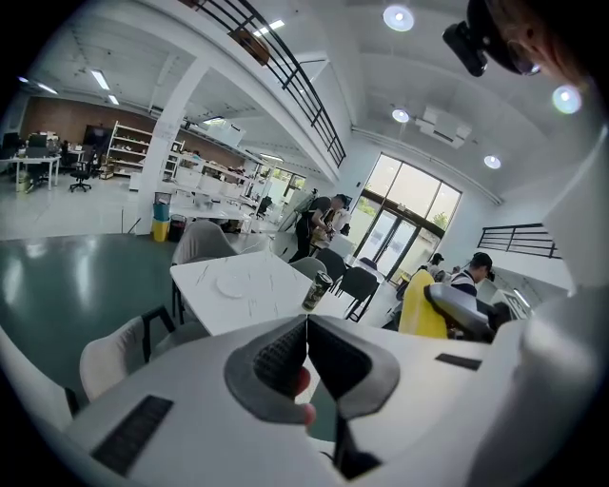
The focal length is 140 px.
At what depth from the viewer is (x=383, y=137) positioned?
408.1 cm

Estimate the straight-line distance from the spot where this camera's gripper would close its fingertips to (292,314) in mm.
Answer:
550

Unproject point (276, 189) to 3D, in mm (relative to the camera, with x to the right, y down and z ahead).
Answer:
(-1344, -2630, 6453)

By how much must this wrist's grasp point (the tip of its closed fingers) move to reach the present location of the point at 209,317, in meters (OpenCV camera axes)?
(-0.319, 0.182, 0.282)

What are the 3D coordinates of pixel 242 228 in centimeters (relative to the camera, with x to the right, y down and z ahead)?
(-148.5, -39.7, 323.2)

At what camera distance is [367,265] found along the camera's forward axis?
229.0 cm

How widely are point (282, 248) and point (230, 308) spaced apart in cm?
304.8

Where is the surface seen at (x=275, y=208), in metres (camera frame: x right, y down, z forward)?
(-1.279, -1.594, 6.056)

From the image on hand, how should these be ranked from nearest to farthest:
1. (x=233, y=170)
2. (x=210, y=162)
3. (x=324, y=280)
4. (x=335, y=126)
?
(x=324, y=280), (x=210, y=162), (x=233, y=170), (x=335, y=126)

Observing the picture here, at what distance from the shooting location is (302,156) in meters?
3.997

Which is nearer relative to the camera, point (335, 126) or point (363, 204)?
point (335, 126)

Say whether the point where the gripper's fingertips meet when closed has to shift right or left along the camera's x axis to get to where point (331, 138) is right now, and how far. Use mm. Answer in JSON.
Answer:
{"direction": "right", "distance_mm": 824}

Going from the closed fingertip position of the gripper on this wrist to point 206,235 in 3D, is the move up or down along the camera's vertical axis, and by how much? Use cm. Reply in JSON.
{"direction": "up", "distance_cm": 12.4}

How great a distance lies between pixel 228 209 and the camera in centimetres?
288.4

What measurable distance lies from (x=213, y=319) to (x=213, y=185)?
7.568 feet

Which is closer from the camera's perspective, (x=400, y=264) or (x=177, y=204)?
(x=177, y=204)

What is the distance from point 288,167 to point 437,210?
6.328m

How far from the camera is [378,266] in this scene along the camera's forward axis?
5104 millimetres

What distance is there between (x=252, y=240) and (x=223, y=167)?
1636mm

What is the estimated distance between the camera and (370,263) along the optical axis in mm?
2384

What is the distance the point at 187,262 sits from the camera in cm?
80.7

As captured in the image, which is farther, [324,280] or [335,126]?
[335,126]

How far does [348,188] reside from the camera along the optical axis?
514.6cm

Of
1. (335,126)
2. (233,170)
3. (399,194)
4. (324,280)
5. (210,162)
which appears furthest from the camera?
(399,194)

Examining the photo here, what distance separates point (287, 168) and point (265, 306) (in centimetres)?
666.8

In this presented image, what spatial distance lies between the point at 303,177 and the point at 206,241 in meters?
5.989

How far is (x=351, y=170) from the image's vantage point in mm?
5059
